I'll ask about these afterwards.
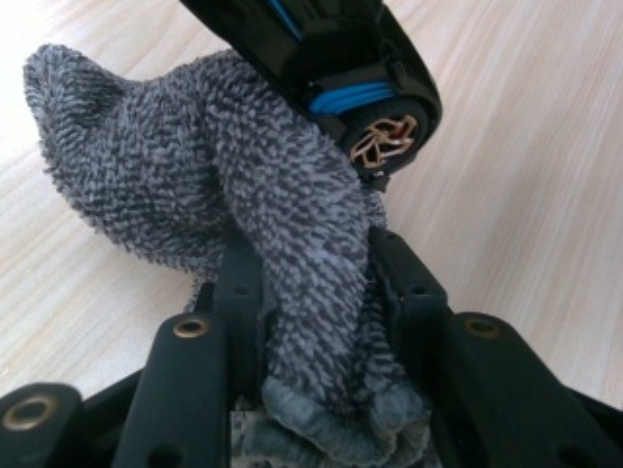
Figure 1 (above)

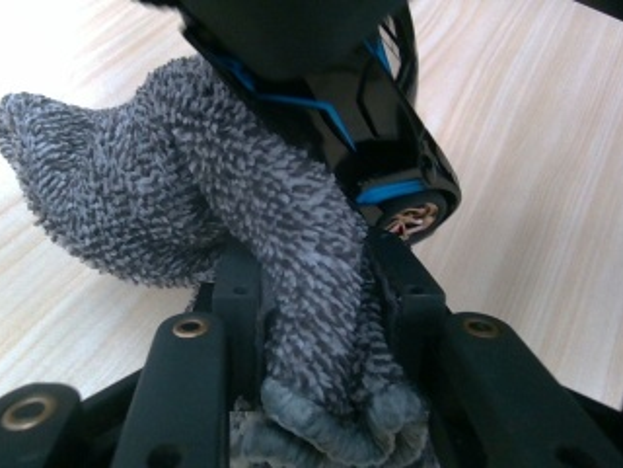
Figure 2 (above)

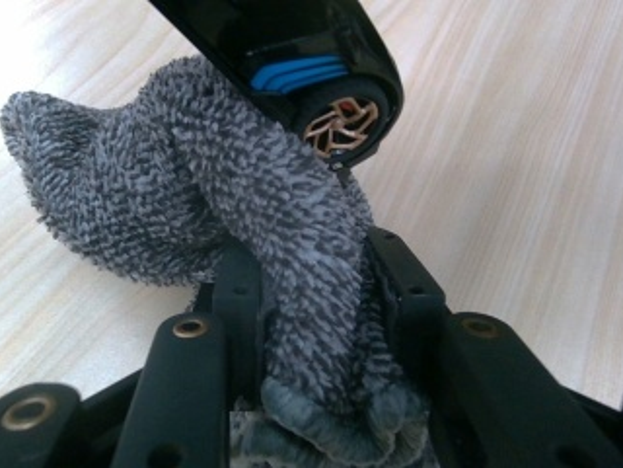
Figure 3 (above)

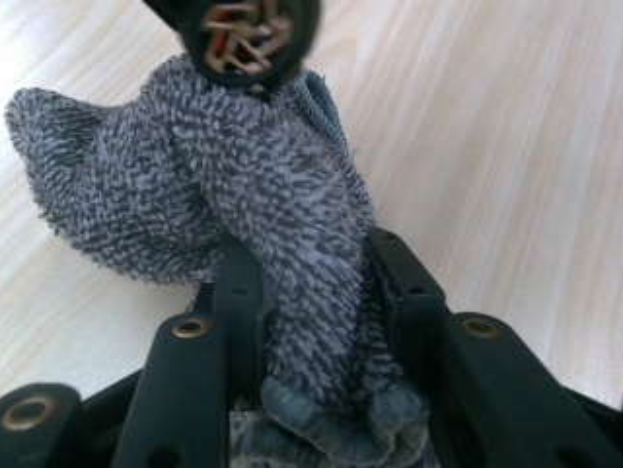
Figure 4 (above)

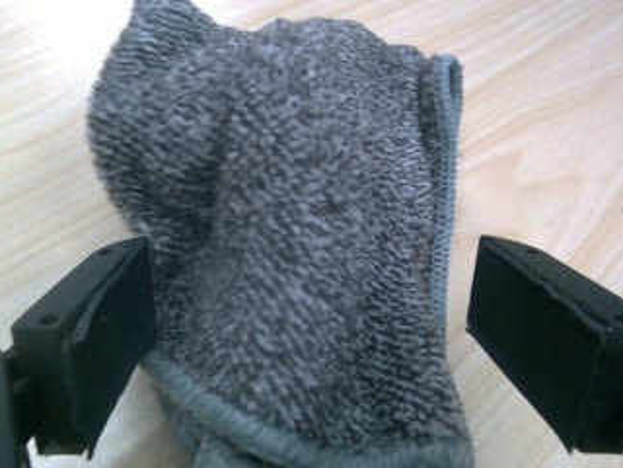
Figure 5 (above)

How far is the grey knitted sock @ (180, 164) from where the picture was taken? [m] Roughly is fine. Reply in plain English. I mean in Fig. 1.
Close to 0.09 m.
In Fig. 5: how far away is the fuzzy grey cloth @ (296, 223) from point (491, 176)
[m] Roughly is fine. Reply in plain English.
~0.11 m
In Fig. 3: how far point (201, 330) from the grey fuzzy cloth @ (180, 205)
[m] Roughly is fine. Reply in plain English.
Estimated: 0.03 m.
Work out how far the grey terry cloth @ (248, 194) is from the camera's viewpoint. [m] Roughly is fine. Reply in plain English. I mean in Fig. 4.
0.08 m or so.
